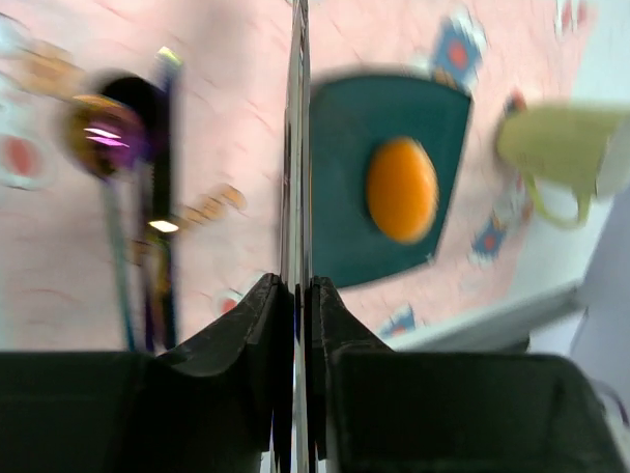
The photo places the surface at (x=101, y=224) at a depth of 0.25 m.
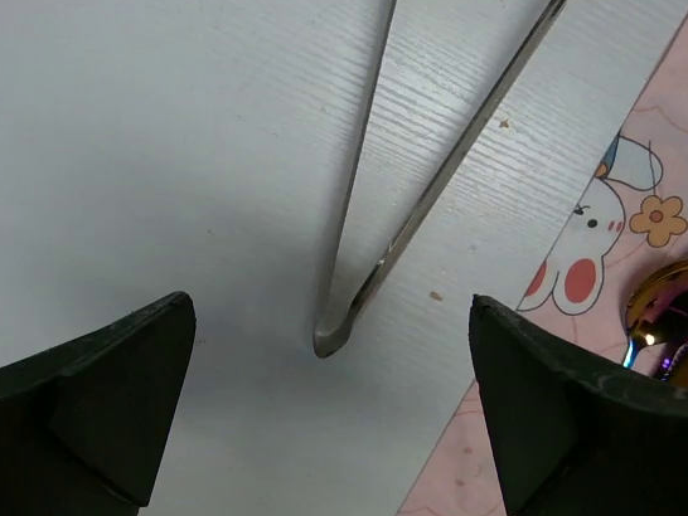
The photo places the surface at (x=348, y=370) at a depth of 0.26 m.
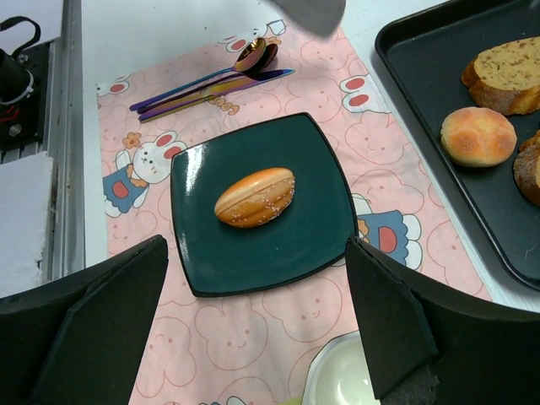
The photo places the surface at (x=88, y=292) at a depth of 0.08 m.
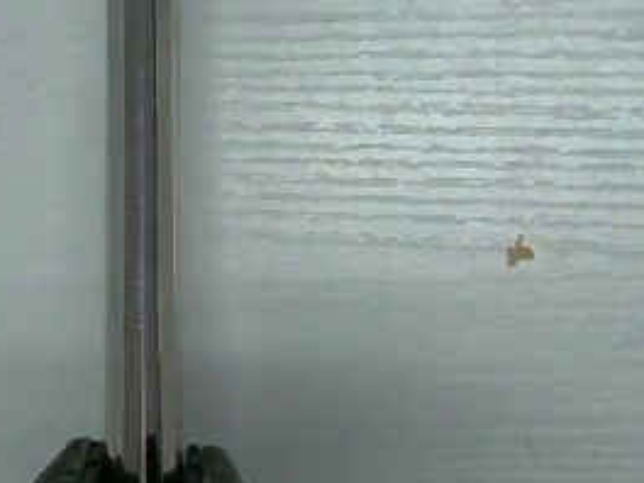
The photo places the surface at (x=303, y=113) at a depth of 0.17 m.
